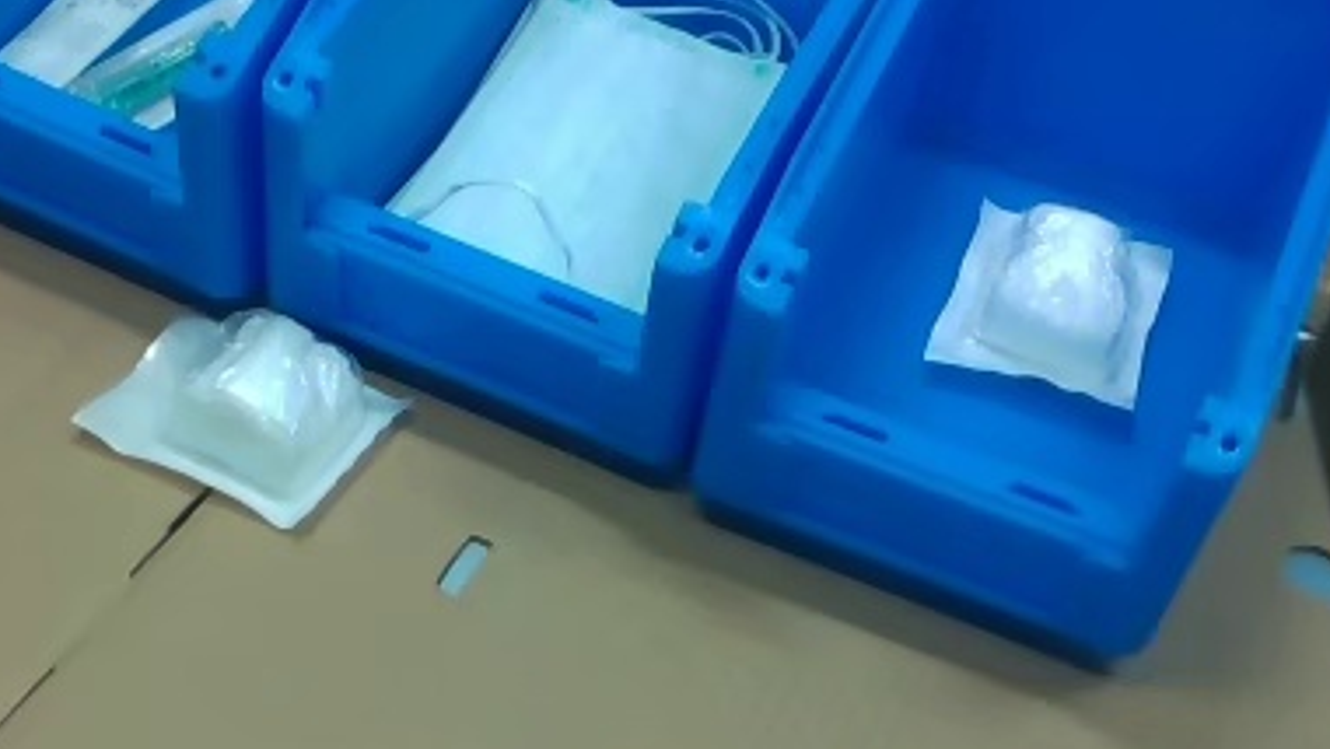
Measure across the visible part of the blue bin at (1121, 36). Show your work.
Physical size ≈ 14.8 cm
Edge pixels: (799, 149), (1295, 322)
Size in pixels = √((1295 − 799)² + (322 − 149)²) = 525 px
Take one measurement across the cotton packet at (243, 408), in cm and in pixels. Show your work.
Physical size ≈ 5.9 cm
Edge pixels: (187, 473), (308, 333)
Size in pixels = √((308 − 187)² + (473 − 333)²) = 185 px
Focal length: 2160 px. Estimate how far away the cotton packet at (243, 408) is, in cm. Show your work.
Distance = focal length × physical size / size in pixels = 2160 × 5.9 / 185 = 68.9 cm
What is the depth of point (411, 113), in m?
0.75
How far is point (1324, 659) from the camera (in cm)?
69.7
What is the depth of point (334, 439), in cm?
68.9
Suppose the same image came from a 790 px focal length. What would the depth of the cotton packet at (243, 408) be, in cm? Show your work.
Distance = focal length × physical size / size in pixels = 790 × 5.9 / 185 = 25.2 cm
